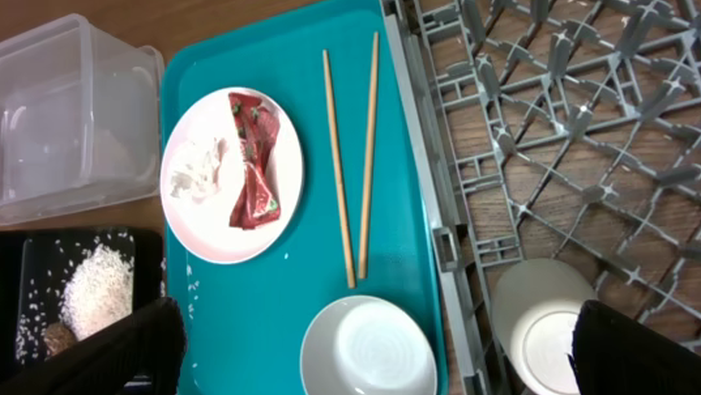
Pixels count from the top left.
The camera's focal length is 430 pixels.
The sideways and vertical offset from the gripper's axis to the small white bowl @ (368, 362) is 0.9cm to the left and 25.4cm down.
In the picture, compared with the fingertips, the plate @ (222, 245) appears higher.
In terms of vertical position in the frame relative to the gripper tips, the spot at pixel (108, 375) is further down.
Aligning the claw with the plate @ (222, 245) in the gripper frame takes 16.9cm to the left and 19.4cm down.
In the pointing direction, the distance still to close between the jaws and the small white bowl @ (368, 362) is 20.7cm.
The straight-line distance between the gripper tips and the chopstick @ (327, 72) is 37.0cm.
